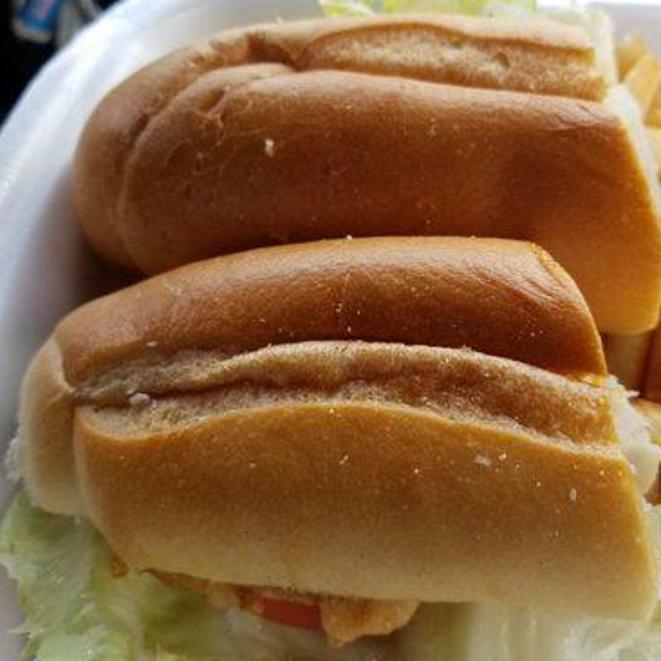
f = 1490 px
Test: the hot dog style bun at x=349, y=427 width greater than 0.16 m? No.
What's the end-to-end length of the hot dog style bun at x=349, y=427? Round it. About 0.12 m.
